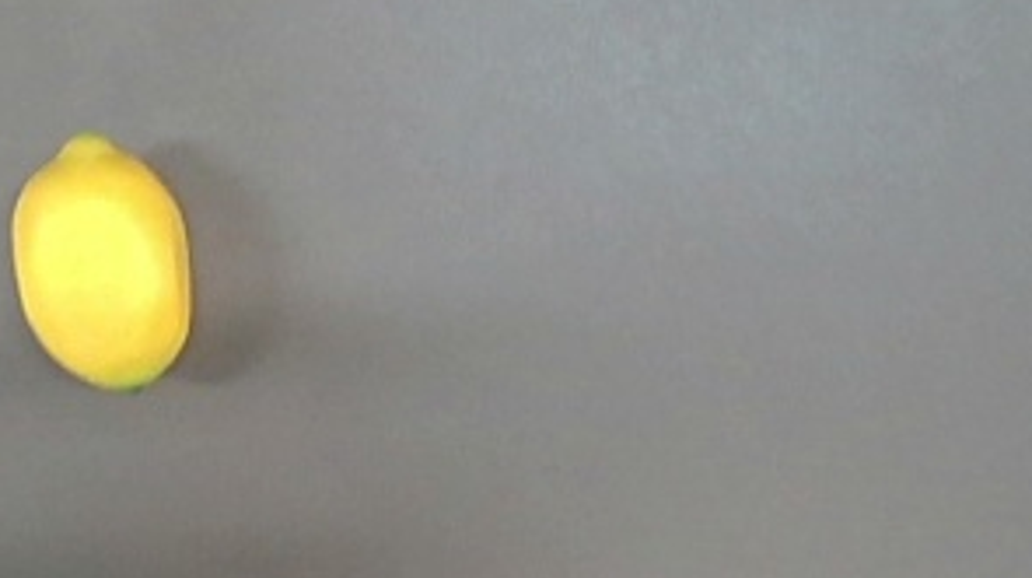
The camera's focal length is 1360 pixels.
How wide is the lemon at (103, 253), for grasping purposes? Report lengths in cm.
6.0

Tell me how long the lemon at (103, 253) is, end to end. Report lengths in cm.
9.1

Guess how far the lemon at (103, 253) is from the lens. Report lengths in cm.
46.6

